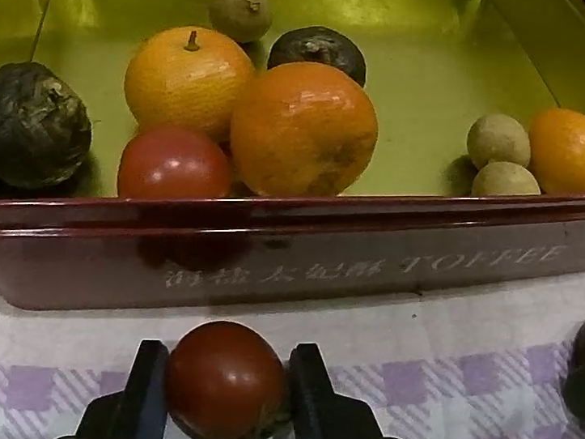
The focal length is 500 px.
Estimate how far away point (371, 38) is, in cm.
20.4
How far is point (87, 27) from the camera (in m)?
0.196
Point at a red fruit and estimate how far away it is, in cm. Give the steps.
Pixel: (163, 163)
Opposite edges: (120, 161), (228, 161)
Size in pixels = 228 − 120 = 108 px
True size ≈ 2.9 cm
Distance from the camera = focal length × true size ÷ size in pixels = 500 × 2.9 ÷ 108 = 13.4 cm
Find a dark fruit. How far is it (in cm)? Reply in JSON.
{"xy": [325, 45], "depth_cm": 16.0}
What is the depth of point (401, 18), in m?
0.214
